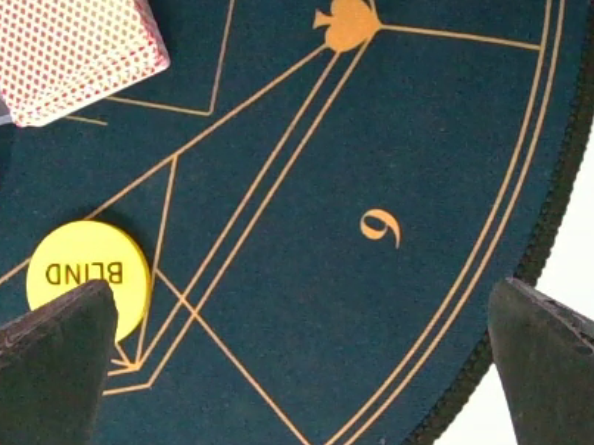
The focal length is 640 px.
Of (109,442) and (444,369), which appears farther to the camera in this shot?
(109,442)

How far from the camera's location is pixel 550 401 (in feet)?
0.37

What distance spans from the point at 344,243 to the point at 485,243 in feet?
0.17

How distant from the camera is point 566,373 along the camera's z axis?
0.10 meters

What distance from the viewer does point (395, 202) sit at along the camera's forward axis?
233 millimetres

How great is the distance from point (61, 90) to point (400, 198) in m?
0.14

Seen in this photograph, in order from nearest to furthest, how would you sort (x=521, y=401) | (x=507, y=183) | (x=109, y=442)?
1. (x=521, y=401)
2. (x=507, y=183)
3. (x=109, y=442)

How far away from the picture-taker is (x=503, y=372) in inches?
5.47

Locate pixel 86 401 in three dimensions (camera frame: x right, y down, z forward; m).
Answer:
(-0.044, 0.037, 0.132)

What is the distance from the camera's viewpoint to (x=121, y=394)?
0.25 m

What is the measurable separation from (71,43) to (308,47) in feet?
0.29

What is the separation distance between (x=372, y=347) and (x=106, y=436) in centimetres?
11.1

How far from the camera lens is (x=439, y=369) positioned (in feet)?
0.75

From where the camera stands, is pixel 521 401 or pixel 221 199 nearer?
pixel 521 401

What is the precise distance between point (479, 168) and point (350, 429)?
0.349 feet

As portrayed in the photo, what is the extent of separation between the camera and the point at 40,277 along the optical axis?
0.25 meters

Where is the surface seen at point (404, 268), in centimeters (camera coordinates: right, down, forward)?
(3.9, 1.7, 23.2)

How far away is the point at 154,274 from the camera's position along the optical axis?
0.815ft

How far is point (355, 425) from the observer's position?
0.23m

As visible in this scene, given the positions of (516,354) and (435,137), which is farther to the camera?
(435,137)

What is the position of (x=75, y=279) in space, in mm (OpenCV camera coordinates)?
(-86, 22, 248)

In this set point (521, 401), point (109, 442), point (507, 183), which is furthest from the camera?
point (109, 442)

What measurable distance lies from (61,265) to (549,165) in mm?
187
